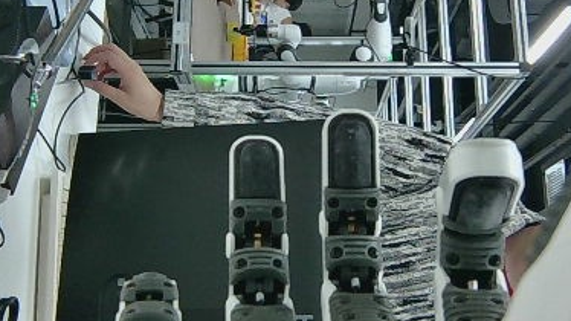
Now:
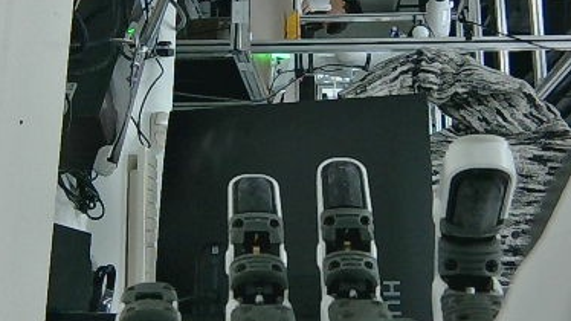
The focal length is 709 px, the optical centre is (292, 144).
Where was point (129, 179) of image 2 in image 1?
[40, 205]
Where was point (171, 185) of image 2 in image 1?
[79, 212]
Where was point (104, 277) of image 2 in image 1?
[6, 310]
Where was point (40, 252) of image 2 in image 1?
out of view
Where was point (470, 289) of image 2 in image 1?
moved
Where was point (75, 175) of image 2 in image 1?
out of view
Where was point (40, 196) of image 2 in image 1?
out of view
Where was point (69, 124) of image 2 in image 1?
out of view
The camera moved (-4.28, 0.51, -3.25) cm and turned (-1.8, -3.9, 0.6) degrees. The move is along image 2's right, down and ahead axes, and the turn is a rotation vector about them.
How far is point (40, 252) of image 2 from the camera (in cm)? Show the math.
Same point in image 1: out of view, so can't triangulate
Depth by eye ≈ 55.1 cm
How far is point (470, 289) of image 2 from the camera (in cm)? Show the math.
Same point in image 1: it moved, so can't triangulate
Depth by eye ≈ 20.7 cm
